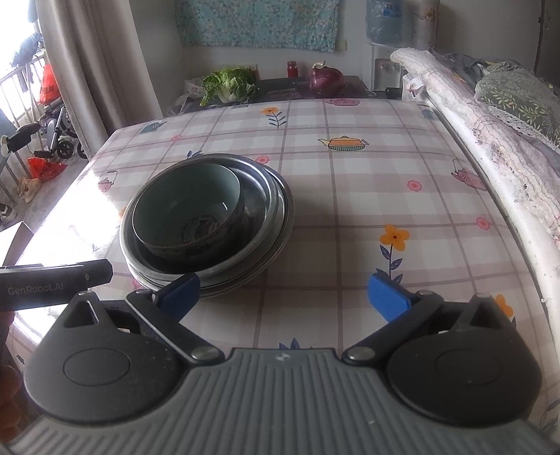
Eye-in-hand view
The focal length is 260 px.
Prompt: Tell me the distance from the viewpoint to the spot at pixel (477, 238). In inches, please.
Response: 9.9 inches

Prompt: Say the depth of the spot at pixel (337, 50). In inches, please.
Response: 66.3 inches

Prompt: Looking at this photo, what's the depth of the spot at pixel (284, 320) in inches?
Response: 9.0 inches

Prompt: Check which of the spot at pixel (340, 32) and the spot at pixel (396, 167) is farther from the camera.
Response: the spot at pixel (340, 32)

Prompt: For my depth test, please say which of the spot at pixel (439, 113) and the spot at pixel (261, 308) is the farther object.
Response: the spot at pixel (439, 113)

